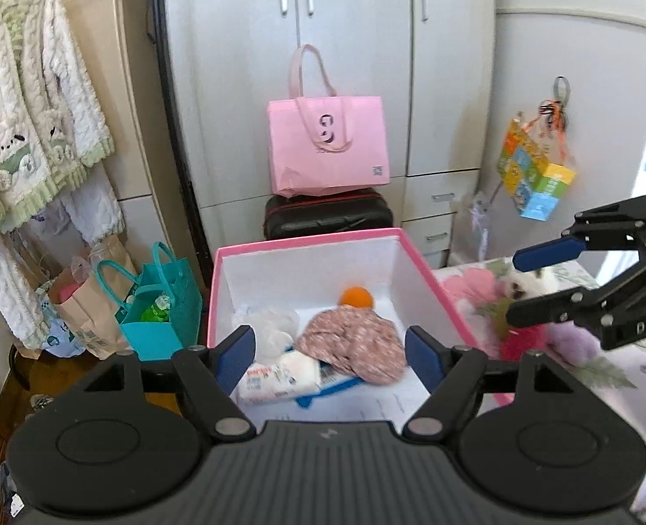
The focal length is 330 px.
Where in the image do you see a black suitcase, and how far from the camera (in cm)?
[328, 214], 86.8 cm

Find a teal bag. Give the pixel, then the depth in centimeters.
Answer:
[160, 305], 87.9 centimeters

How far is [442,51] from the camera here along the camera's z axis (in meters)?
0.840

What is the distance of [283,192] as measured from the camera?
0.854 meters

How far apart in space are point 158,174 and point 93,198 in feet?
0.835

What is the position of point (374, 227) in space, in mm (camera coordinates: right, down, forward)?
(142, -97, 894)

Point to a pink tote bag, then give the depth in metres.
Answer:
(328, 146), 0.835 metres

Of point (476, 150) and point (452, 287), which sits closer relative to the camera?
point (452, 287)

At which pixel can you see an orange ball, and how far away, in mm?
[356, 297], 371 mm

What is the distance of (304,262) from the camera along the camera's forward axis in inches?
14.25

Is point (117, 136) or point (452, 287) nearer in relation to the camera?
point (452, 287)

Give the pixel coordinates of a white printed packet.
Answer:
[279, 375]

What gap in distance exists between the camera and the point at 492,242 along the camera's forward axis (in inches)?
46.11

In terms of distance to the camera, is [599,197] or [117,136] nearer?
[599,197]

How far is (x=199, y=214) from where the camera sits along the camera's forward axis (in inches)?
39.51

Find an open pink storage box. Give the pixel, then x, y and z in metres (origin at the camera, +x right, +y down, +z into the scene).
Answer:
[306,243], at (-0.018, -0.020, 0.350)

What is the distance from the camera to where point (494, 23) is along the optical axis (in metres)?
0.797

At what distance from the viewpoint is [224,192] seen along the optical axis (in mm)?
957

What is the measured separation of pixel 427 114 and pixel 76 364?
64.49 inches

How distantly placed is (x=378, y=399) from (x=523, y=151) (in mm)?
860

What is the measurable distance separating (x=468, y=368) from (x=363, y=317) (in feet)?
0.778

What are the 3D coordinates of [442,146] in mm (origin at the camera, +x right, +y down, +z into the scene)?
(420, -407, 1057)

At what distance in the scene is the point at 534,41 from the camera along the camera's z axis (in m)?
0.698
